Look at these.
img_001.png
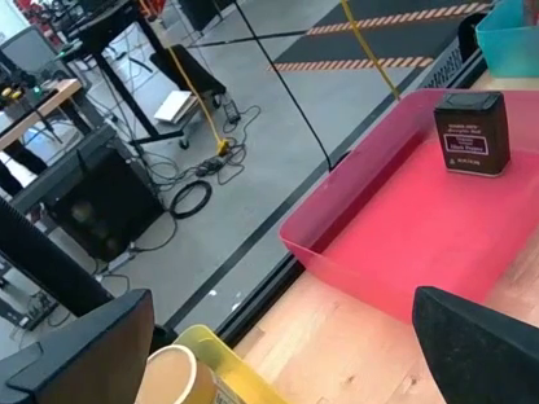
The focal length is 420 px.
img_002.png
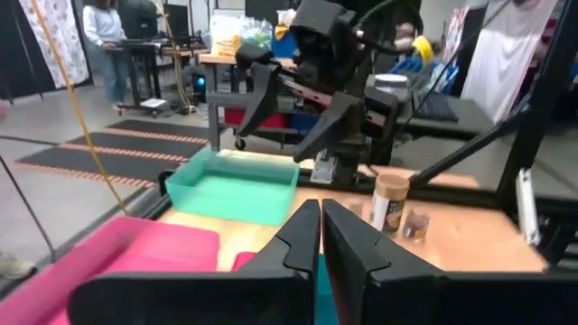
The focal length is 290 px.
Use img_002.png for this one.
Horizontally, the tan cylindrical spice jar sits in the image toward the right.
